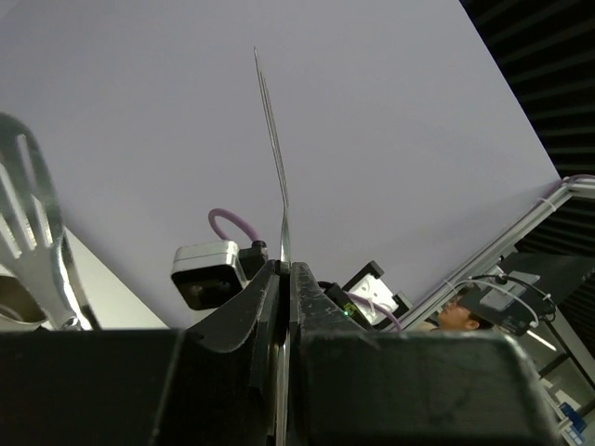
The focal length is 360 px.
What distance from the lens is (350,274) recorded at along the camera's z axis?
85.1cm

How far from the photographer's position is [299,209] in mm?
810

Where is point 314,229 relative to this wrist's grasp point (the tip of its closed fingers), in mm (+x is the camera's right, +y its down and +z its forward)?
(39, -14, 673)

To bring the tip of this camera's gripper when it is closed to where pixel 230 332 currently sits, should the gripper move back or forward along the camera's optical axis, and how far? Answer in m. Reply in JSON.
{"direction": "back", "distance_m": 0.074}

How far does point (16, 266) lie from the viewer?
0.433ft

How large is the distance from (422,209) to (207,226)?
492mm

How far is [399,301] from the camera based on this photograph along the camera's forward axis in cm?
54.9

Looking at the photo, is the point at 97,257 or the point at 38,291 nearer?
the point at 38,291

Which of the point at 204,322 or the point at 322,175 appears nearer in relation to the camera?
the point at 204,322

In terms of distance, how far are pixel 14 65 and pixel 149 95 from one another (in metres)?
0.249

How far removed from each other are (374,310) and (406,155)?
1.445ft

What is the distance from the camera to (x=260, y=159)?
785mm

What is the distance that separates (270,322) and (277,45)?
0.766m

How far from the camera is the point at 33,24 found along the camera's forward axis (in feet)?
2.244

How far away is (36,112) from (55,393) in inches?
34.63

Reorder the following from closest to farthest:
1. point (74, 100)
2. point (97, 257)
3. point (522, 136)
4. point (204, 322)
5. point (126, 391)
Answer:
point (126, 391) < point (204, 322) < point (74, 100) < point (97, 257) < point (522, 136)

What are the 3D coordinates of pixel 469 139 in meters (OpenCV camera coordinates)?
(0.387, -0.203, 0.829)

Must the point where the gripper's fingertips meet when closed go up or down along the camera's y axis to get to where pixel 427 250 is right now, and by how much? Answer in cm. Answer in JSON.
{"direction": "down", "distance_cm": 3.7}

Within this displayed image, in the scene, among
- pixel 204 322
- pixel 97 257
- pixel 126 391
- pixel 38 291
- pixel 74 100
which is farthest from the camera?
pixel 97 257

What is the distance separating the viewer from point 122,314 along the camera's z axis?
2.261 ft

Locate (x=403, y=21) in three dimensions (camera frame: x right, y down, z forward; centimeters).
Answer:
(21.7, -43.6, 76.2)

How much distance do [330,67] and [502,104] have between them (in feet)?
1.330

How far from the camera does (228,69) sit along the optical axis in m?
0.742

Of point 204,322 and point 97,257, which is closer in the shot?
point 204,322

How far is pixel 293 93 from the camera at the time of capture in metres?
0.764

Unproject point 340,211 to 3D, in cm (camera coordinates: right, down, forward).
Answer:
(9.2, -3.8, 82.3)

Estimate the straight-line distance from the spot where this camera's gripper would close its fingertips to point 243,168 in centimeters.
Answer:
66.2
